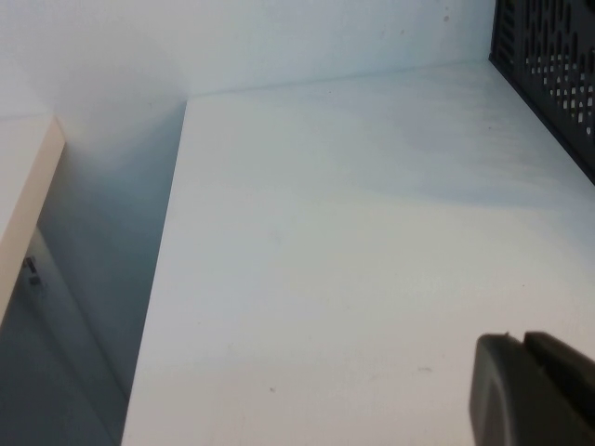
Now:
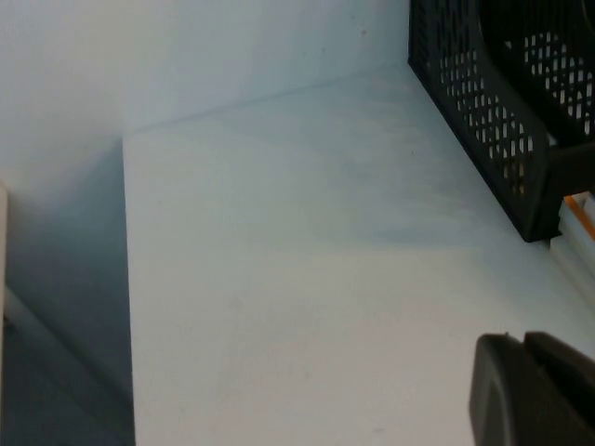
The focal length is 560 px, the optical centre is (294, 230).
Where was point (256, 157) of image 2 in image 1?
[319, 123]
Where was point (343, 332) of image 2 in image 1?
[395, 274]
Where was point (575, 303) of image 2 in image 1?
out of view
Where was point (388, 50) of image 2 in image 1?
[471, 43]
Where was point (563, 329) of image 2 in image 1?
out of view
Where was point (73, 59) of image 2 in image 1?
[155, 0]
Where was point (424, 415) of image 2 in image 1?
hidden
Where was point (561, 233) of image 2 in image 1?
out of view
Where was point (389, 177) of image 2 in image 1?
[462, 148]
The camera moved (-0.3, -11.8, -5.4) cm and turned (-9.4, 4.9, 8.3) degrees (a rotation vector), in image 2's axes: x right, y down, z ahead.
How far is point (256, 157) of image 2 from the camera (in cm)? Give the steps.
Same point in image 1: (319, 123)
Lens distortion: small
Without the rotation = (319, 123) rotated by (9.4, -4.9, -8.3) degrees = (248, 25)
Disparity in y = 25 - 157 = -132 px
Pixels from centre = 25 - 230 = -205 px
Depth = (focal length × move down - pixels from centre × move ahead) / disparity = (560 × (-11.8) - (-205) × (-5.4)) / (-132) = (-6608 - 1107) / (-132) = -7715 / (-132) = 58.4 cm
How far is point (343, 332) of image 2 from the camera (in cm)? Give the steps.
Same point in image 1: (395, 274)
Lens distortion: small
Without the rotation = (395, 274) rotated by (9.4, -4.9, -8.3) degrees = (345, 171)
Disparity in y = 171 - 332 = -161 px
Pixels from centre = 171 - 230 = -59 px
Depth = (focal length × move down - pixels from centre × move ahead) / disparity = (560 × (-11.8) - (-59) × (-5.4)) / (-161) = (-6608 - 318.6) / (-161) = -6926.6 / (-161) = 43.0 cm
